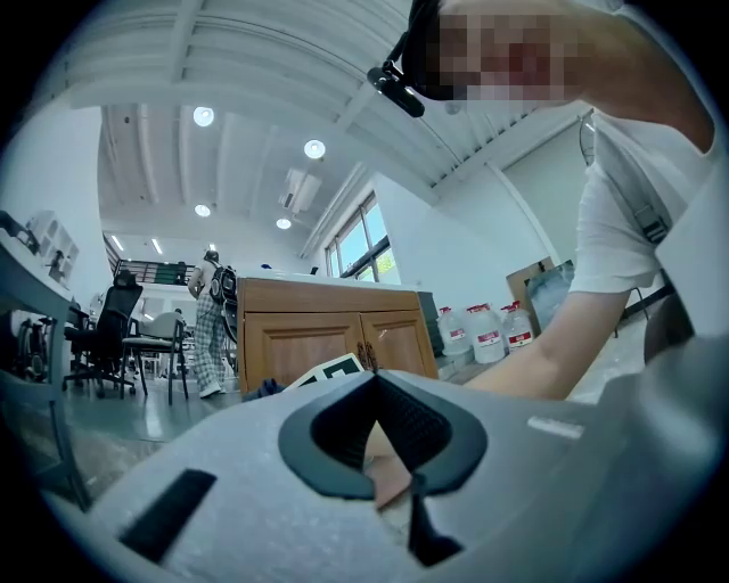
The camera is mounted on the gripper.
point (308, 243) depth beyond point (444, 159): 4.6 m
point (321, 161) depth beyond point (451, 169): 2.0 m
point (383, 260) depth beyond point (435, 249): 1.5 m
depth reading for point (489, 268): 2.1 m
